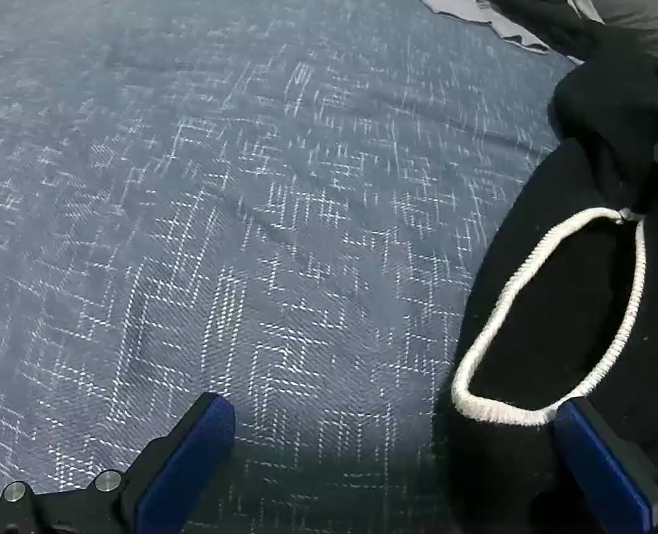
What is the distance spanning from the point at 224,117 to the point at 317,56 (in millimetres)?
92

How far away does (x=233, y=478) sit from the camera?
10.2cm

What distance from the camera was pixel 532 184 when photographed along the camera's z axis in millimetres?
178

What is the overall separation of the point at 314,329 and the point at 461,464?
2.56 inches

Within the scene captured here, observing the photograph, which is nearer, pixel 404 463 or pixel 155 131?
pixel 404 463

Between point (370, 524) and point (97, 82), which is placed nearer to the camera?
point (370, 524)

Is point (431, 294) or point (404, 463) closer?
point (404, 463)

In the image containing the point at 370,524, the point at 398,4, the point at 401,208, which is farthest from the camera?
the point at 398,4

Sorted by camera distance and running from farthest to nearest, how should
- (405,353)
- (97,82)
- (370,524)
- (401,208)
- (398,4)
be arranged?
(398,4) → (97,82) → (401,208) → (405,353) → (370,524)

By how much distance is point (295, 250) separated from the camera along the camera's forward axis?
0.473 ft

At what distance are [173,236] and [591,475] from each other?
15.3 cm

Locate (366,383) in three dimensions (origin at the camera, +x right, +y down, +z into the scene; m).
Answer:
(0.011, 0.037, 0.122)

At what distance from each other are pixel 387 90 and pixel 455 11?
25.7cm

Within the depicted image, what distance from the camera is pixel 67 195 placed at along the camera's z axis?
13.9 centimetres

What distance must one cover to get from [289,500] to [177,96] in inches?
7.56

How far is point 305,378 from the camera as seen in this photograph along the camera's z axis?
120 millimetres

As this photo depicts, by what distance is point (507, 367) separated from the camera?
0.12m

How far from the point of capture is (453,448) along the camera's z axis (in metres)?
0.11

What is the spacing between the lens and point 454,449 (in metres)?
0.11

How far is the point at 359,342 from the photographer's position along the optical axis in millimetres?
129

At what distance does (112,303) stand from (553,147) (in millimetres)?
264

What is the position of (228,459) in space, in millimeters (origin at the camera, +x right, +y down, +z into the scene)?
(-32, 56, 105)

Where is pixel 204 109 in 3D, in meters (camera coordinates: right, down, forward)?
(-0.065, -0.079, 0.182)
